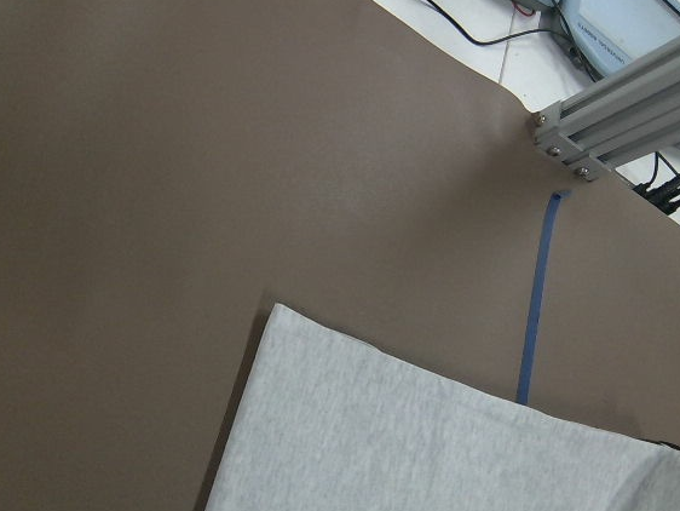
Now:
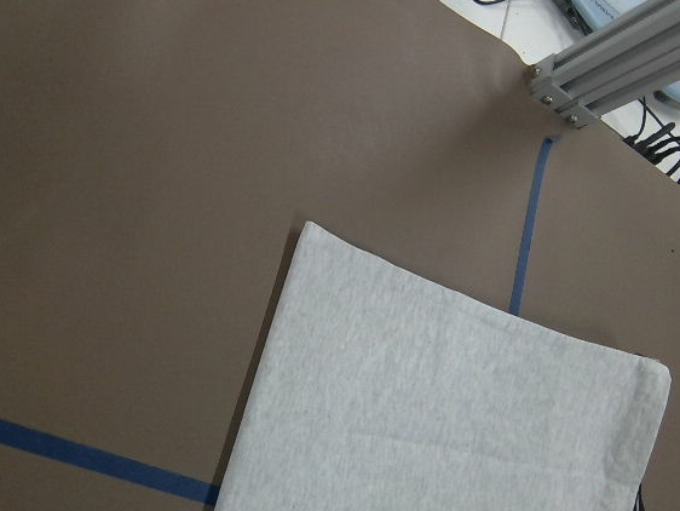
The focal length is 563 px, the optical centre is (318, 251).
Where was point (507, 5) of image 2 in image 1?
[506, 45]
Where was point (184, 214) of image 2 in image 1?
[123, 301]
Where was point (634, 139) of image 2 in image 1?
[646, 187]
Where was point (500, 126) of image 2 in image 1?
[502, 182]
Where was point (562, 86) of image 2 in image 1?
[570, 137]
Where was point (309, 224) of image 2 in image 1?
[278, 308]
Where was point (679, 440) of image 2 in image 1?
out of view
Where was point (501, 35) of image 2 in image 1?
[500, 78]
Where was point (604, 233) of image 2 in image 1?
[621, 299]
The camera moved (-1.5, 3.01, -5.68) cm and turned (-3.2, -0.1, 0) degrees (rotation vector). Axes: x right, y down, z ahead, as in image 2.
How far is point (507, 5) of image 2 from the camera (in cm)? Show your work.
Match in image 1: (506, 45)
Lens distortion: small
With the camera's turn undone = (506, 45) rotated by (3.2, 0.1, 0) degrees = (511, 8)
Shift in x = 511 - 507 = 4 px, too small to triangulate
Depth ≈ 67.7 cm
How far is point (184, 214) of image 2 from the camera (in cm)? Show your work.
Match in image 1: (123, 301)
Lens distortion: small
With the camera's turn undone = (123, 301) rotated by (3.2, 0.1, 0) degrees = (125, 269)
Shift in x = 125 - 184 = -59 px
Pixels from centre = 125 - 318 = -193 px
Depth = (focal length * move right - pixels from centre * move ahead) / shift = (563 * (-1.5) - (-193) * (-5.68)) / (-59) = (-844.5 - 1096.24) / (-59) = -1940.74 / (-59) = 32.9 cm
